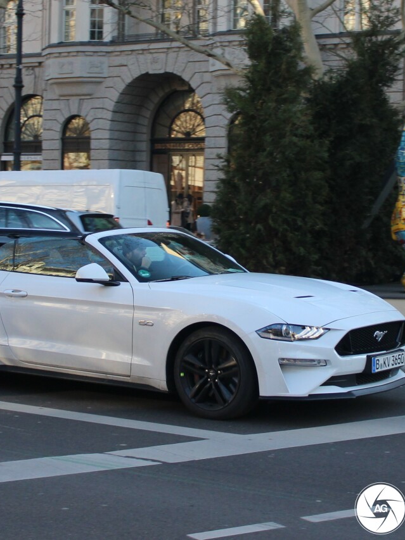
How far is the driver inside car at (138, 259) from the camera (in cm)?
805.5
